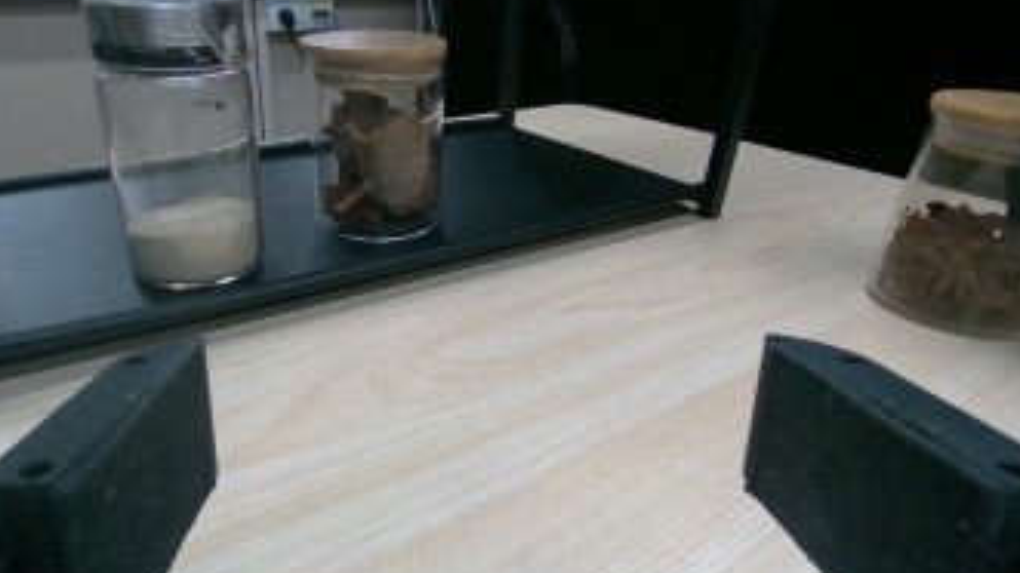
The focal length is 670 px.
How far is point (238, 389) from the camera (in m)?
0.23
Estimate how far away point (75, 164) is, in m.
1.51
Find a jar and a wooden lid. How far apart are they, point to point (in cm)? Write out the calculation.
Jar: at (972, 269), depth ≈ 26.6 cm
Wooden lid: at (349, 50), depth ≈ 28.1 cm
Difference in the image plane ≈ 26.8 cm
Depth difference = 28.1 - 26.6 = 1.5 cm
Distance = √(difference in the image plane² + depth difference²) = √(26.8² + 1.5²) = 26.8 cm
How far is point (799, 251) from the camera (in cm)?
35.4
